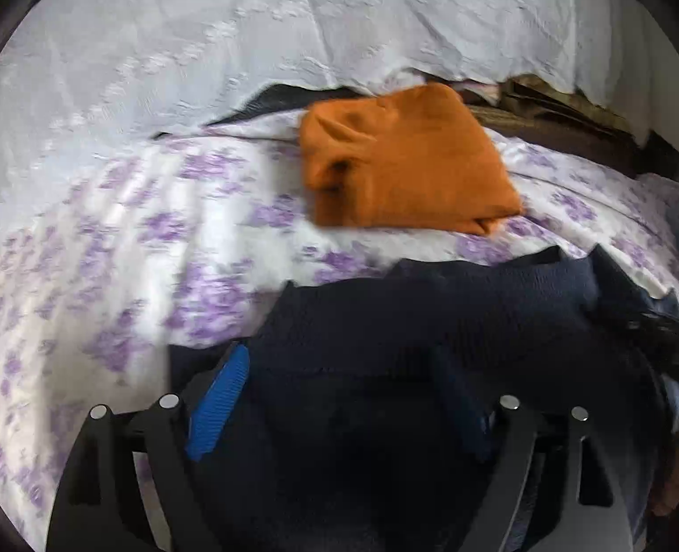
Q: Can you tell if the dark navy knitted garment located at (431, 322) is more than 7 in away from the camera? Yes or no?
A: no
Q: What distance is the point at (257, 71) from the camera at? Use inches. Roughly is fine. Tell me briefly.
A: About 13 in.
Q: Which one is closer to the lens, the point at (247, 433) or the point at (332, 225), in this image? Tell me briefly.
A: The nearer one is the point at (247, 433).
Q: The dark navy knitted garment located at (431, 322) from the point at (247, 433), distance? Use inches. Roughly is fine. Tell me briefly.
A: I get 4 in.
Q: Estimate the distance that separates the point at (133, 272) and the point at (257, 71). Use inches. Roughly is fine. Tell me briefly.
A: Straight line: 15 in.
